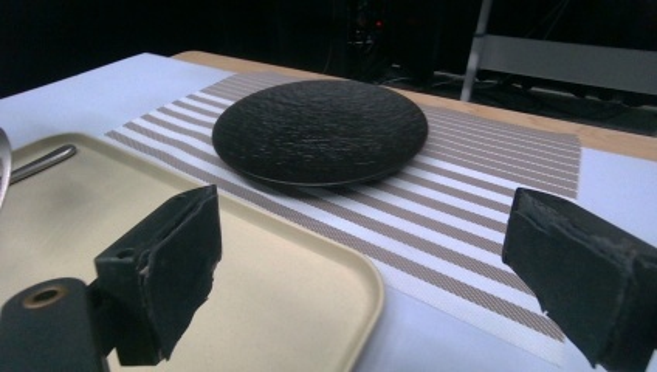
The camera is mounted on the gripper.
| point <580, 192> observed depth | 273 millimetres |
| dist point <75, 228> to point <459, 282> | 280 millimetres |
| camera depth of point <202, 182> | 298 millimetres |
